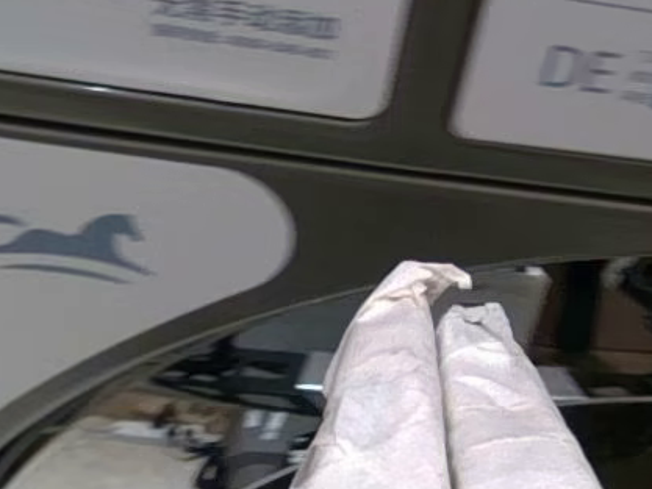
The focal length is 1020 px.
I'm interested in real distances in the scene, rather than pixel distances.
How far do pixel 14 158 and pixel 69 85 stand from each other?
28 mm

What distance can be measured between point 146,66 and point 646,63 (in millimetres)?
116

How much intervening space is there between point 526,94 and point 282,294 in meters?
0.091

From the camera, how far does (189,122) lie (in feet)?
0.815

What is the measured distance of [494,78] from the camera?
24.3cm

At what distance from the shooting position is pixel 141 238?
0.273 m

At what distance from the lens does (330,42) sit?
23.5 cm

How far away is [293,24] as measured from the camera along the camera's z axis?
0.231 m

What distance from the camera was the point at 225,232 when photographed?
0.896 feet

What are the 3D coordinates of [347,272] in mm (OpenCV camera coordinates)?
(6, 9, 287)

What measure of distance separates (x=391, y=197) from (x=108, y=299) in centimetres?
8.6

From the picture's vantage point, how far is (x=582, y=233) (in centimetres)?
28.0

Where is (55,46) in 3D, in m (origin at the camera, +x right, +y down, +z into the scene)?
(-0.060, -0.043, 0.233)

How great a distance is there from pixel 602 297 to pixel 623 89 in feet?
0.252

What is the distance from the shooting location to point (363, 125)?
25.1 centimetres

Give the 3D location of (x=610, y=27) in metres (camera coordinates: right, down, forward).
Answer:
(0.064, -0.048, 0.235)

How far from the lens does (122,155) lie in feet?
0.836
